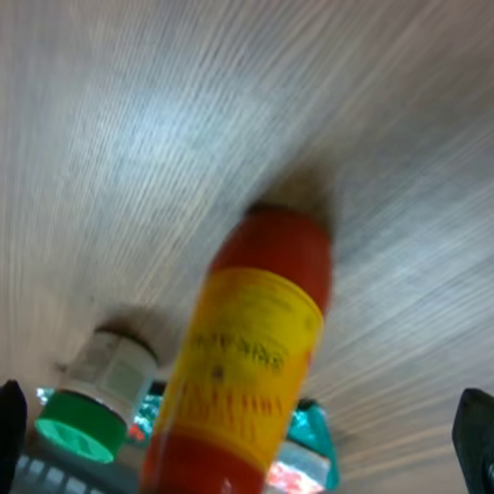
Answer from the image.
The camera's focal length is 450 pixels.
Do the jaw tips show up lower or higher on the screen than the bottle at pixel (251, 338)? Lower.
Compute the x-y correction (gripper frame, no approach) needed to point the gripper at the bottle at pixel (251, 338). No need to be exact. 5 millimeters to the right, 40 millimeters down.
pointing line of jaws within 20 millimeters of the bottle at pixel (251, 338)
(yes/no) No.
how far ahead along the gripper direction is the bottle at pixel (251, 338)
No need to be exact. 80 millimeters.
